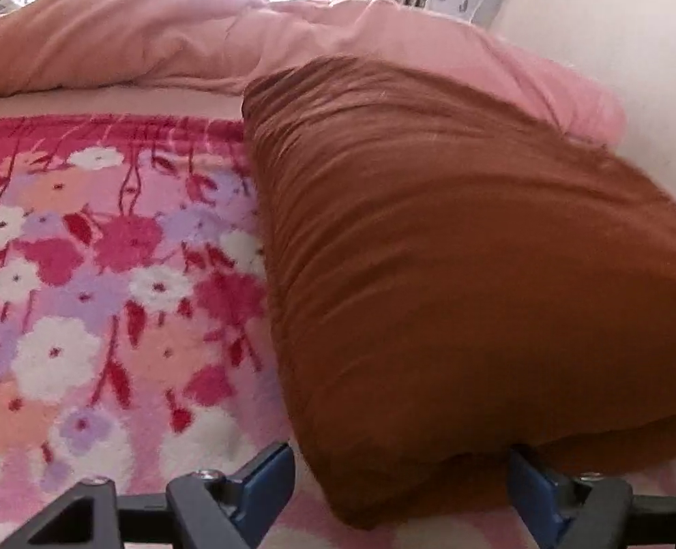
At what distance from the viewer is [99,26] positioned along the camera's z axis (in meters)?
0.615

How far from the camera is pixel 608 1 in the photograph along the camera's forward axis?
1.506m

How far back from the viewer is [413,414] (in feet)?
0.468

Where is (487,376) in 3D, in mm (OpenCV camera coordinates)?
(45, 30, 145)

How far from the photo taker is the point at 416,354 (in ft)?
0.494

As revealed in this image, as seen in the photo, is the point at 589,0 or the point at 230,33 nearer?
the point at 230,33

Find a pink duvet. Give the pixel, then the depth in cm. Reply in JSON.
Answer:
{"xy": [138, 41], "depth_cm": 65.3}

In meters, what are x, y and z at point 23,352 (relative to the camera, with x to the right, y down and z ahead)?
(-0.156, 0.033, 0.212)

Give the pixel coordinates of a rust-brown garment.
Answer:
(466,266)

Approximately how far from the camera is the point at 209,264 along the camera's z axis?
30.3 cm

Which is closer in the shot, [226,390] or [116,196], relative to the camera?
[226,390]

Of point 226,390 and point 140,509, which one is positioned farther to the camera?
point 226,390

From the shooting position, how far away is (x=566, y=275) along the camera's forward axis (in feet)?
0.528

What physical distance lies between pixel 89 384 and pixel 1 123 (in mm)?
418

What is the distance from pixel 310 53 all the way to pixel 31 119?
461mm

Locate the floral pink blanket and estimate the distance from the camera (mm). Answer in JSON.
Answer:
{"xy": [22, 293], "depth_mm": 244}

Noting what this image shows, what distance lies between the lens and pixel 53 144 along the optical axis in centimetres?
40.6

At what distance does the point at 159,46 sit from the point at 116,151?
36.1 centimetres

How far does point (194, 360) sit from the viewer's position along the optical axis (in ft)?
0.770

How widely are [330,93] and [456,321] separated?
21.4 centimetres
